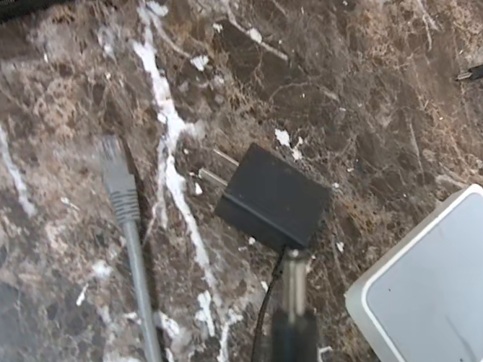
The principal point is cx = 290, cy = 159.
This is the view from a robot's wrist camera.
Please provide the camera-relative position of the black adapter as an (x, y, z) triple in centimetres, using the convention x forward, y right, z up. (25.4, -1.2, -1.6)
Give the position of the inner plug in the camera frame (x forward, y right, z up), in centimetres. (24.0, -8.8, -0.7)
